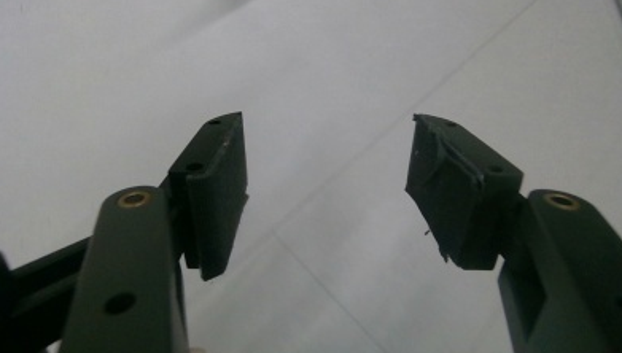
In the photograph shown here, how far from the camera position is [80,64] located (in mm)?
194

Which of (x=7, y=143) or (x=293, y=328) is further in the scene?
(x=7, y=143)

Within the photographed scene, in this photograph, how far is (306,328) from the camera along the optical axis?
5.60 inches

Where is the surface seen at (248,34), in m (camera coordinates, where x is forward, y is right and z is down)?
(0.213, -0.039, -0.089)

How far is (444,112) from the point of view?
19.5 cm

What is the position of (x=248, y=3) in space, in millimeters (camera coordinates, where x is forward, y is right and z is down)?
(225, -41, -114)

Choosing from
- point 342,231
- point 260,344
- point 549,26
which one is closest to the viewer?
point 260,344

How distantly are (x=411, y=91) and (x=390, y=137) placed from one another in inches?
1.37

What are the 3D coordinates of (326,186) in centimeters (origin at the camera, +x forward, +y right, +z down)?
(17.1, 0.8, 0.5)

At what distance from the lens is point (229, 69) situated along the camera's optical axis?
7.87 inches

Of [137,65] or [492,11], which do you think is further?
[492,11]

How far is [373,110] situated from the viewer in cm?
19.4

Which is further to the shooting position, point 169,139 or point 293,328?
point 169,139

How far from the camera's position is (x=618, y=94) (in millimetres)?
206

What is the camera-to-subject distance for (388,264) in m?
0.157

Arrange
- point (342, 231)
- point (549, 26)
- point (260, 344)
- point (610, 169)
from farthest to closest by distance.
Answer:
point (549, 26)
point (610, 169)
point (342, 231)
point (260, 344)

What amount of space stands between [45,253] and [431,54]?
0.746ft

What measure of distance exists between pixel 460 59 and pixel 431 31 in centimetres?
2.8

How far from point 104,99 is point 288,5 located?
12.8cm

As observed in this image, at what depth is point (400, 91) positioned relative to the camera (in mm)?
200

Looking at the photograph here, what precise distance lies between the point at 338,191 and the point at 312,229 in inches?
0.93

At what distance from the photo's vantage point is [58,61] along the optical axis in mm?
193

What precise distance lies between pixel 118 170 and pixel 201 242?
0.351 ft
